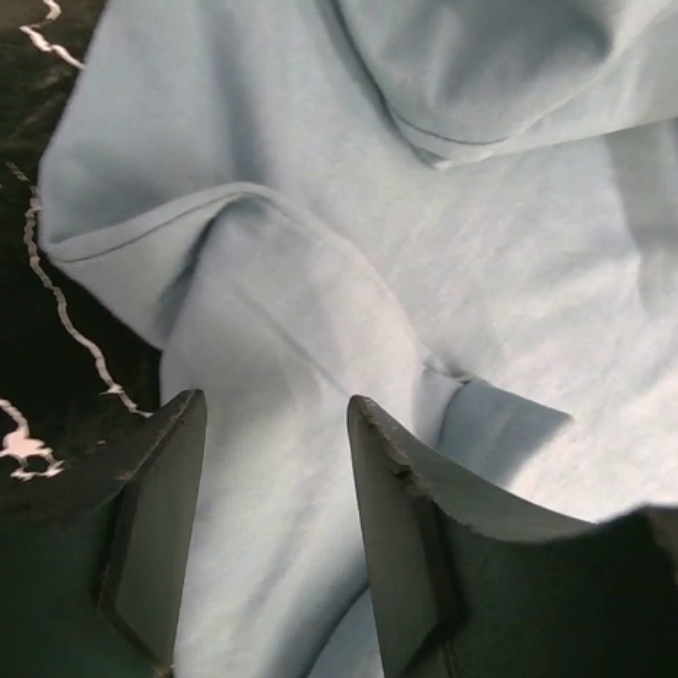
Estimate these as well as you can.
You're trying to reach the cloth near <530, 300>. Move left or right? right
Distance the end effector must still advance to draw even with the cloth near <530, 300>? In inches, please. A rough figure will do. 3 in
